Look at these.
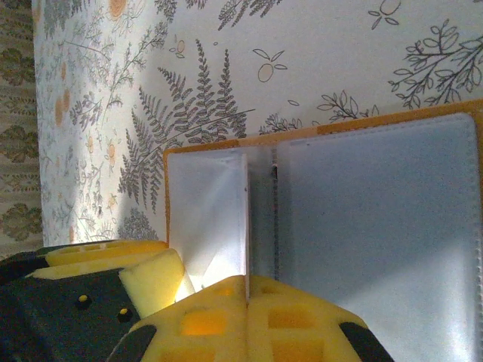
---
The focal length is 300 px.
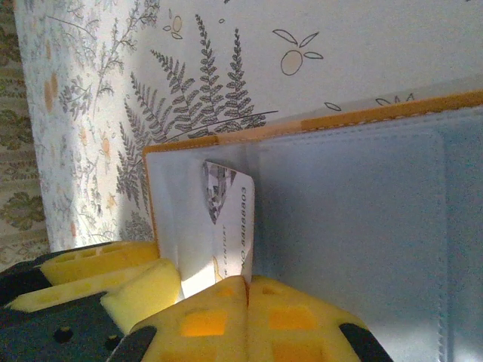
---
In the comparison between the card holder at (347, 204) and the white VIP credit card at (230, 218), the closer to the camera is the card holder.
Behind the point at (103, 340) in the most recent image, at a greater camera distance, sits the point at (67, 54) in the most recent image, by 16.3 centimetres.
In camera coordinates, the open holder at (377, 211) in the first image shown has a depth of 9.0 centimetres.
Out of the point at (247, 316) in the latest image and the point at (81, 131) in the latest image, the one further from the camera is the point at (81, 131) in the latest image.
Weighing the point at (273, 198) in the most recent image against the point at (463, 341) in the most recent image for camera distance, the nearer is the point at (463, 341) in the most recent image.
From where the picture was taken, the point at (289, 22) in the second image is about 9.3 centimetres away.
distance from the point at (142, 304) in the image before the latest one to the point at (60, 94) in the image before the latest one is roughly 35.7 centimetres
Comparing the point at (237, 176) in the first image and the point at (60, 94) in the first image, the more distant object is the point at (60, 94) in the first image.
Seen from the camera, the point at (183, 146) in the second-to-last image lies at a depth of 17.5 centimetres.
